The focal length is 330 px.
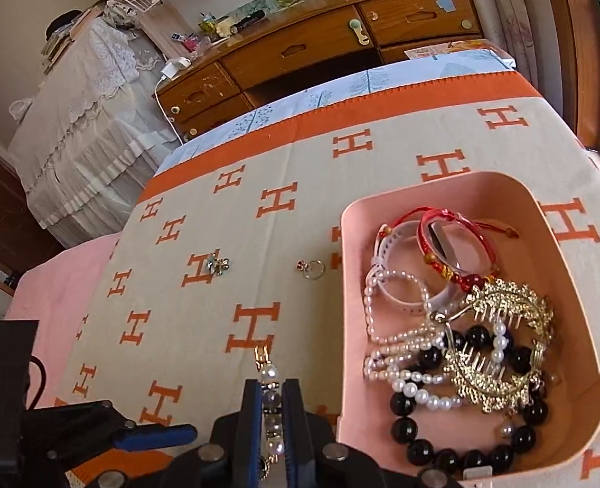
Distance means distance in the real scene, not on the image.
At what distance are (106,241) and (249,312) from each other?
2.823ft

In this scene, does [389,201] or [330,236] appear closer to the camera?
[389,201]

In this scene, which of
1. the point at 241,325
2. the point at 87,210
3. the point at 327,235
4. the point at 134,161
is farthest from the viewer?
the point at 87,210

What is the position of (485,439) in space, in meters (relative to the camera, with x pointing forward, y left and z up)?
(0.126, -0.101, -0.095)

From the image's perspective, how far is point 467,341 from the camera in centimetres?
15.7

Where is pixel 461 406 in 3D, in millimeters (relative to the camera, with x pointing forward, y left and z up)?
(143, -90, -82)

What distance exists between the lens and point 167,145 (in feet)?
4.25

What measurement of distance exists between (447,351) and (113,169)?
157.7 centimetres

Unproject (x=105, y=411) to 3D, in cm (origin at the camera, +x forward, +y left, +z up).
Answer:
(17.5, 13.7, -11.3)

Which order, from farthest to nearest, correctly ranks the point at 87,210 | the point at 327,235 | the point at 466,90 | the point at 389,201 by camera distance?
the point at 87,210 > the point at 466,90 > the point at 327,235 > the point at 389,201

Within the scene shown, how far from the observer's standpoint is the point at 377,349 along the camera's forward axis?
190 mm

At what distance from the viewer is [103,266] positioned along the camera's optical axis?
79.8 centimetres

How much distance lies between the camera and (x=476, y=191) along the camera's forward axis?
199 millimetres

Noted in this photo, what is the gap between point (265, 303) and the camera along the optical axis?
0.862 ft

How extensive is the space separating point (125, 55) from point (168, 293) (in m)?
1.31

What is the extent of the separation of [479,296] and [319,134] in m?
0.30

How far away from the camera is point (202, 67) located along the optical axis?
39.61 inches

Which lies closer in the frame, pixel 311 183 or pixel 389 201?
pixel 389 201

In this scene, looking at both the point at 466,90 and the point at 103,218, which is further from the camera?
the point at 103,218

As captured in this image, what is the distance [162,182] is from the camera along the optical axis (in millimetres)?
560

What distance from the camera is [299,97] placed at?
0.52m

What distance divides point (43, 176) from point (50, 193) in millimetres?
132

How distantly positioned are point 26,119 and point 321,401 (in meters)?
2.34
